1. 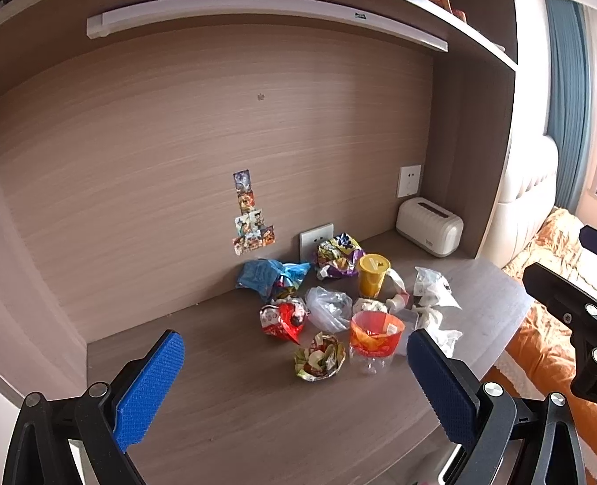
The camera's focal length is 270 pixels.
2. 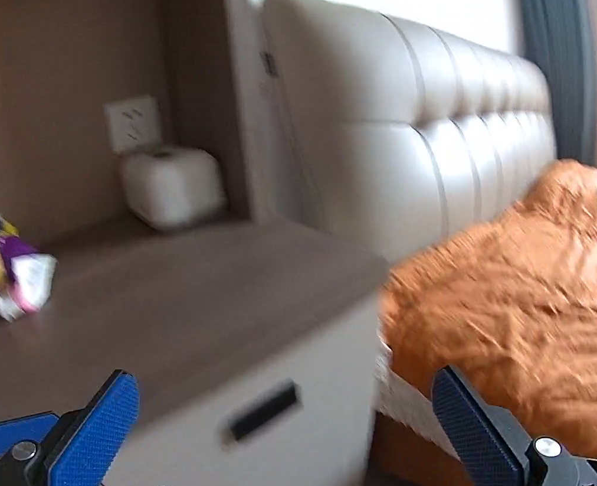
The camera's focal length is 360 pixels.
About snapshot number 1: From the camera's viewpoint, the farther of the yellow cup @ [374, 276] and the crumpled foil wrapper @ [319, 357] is the yellow cup.
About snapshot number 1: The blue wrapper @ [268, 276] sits forty-nine centimetres from the camera.
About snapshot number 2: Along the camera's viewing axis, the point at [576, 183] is one hundred fifteen centimetres out.
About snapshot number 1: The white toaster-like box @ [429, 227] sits sixty-one centimetres from the camera.
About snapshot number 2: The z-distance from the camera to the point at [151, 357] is twenty-five centimetres.
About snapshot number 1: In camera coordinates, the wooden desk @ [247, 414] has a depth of thirty-two centimetres.
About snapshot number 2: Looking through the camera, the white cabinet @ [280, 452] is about thirty-five centimetres away.
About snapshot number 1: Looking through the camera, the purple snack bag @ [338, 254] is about fifty-five centimetres away.
